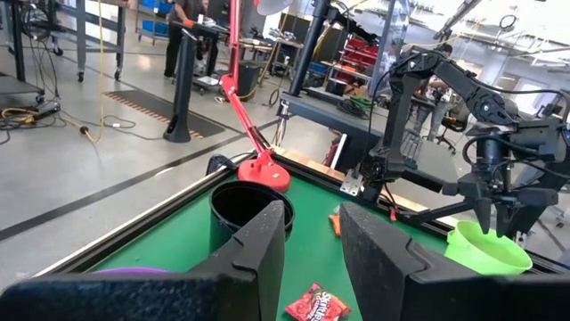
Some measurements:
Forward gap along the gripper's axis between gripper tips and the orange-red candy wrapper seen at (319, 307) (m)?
0.253
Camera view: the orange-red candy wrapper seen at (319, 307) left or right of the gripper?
right
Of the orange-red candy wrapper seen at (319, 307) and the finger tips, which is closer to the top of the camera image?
the finger tips
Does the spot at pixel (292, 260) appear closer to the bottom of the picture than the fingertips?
yes
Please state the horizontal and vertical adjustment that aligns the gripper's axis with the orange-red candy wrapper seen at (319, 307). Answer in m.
right 0.039, down 0.313
